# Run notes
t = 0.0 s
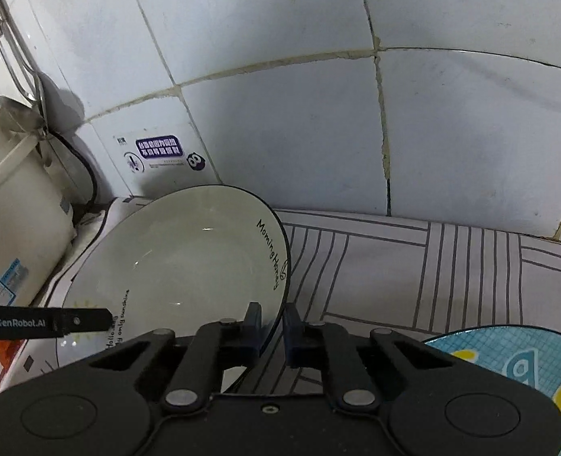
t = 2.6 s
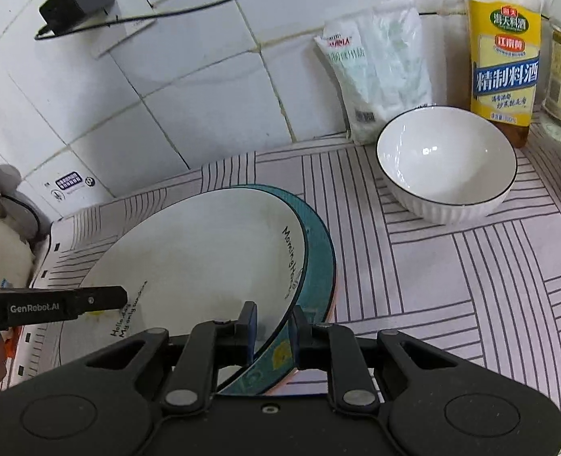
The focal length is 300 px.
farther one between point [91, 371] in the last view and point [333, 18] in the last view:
point [333, 18] in the last view
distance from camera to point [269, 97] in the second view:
327 mm
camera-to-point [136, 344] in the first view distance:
76 mm
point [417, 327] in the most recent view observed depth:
195 mm
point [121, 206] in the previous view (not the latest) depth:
322 mm
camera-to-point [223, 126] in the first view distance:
230 mm
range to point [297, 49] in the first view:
163 mm
